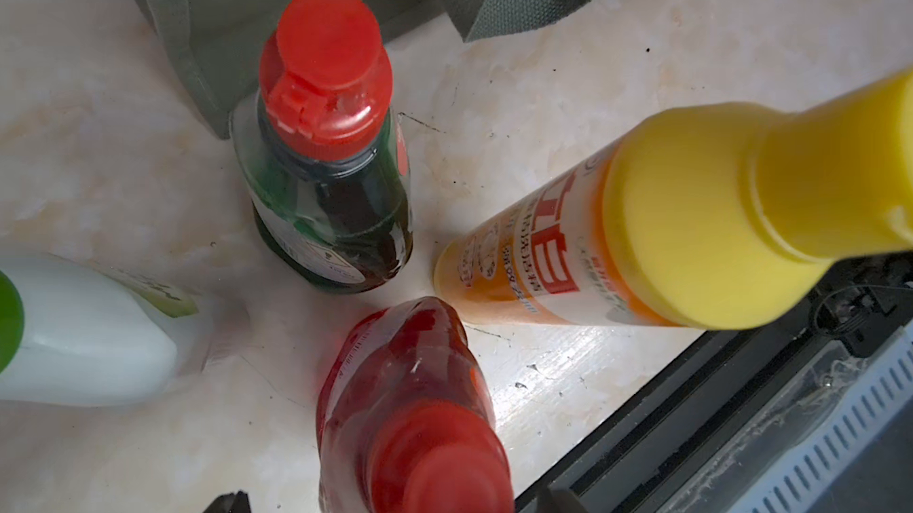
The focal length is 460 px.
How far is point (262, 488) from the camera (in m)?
0.267
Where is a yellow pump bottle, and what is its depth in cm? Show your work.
Position in the image: (703, 221)
Endpoints: (716, 105), (759, 324)
Span in pixels = √((759 - 716)² + (324 - 105)²) = 223 px
True span ≈ 4.8 cm
Depth = focal length × true span / span in pixels = 460 × 4.8 / 223 = 9.9 cm
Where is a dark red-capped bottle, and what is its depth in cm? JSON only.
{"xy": [417, 492], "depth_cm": 8.4}
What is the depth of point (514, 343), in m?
0.304
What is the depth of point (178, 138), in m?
0.281
